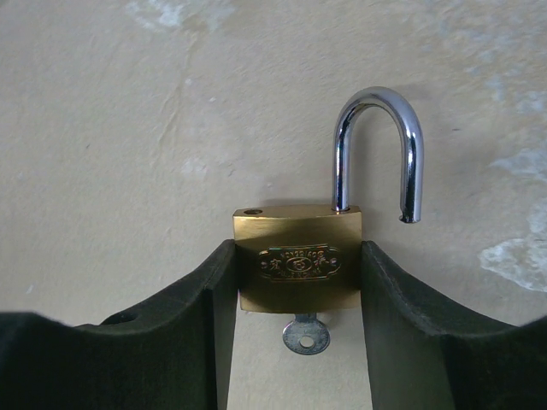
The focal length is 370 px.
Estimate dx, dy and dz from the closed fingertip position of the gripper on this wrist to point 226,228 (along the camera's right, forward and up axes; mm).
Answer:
(-31, 15, 7)

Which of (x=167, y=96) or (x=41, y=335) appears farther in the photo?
(x=167, y=96)

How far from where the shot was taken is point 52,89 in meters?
0.170

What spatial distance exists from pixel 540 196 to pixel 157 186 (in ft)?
0.507

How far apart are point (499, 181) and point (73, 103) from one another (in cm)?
17.9

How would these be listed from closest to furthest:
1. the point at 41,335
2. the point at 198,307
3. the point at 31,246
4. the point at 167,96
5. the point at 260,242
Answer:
1. the point at 41,335
2. the point at 198,307
3. the point at 260,242
4. the point at 167,96
5. the point at 31,246

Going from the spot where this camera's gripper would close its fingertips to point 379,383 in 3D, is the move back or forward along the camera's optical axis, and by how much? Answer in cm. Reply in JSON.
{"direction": "back", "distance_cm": 5.0}

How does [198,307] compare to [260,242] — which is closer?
[198,307]

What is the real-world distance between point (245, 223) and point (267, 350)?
0.072m

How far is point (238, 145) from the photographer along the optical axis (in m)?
0.154

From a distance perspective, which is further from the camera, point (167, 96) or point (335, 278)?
point (167, 96)

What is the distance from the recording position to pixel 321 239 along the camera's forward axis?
13.3cm

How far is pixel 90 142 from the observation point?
0.171m

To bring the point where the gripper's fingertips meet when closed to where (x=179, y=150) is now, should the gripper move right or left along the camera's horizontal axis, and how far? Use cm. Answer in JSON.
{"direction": "left", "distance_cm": 5.1}

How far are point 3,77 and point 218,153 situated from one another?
0.104 metres

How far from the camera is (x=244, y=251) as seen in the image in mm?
138

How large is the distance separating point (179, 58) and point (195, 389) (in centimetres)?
12.4

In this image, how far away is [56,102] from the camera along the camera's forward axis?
0.561ft

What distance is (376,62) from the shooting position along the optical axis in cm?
13.4

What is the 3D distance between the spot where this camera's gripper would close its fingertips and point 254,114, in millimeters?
57

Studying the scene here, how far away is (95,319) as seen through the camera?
193 millimetres

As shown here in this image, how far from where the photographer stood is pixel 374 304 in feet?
0.344

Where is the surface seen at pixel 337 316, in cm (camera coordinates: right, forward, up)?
(2.8, 16.0, -4.9)

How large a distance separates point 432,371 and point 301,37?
0.122m

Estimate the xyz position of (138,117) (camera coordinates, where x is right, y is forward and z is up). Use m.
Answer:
(-0.057, 0.163, 0.037)

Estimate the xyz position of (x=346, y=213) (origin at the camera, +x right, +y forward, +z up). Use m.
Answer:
(0.026, 0.132, -0.003)

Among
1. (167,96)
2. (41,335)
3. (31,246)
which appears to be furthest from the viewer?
(31,246)
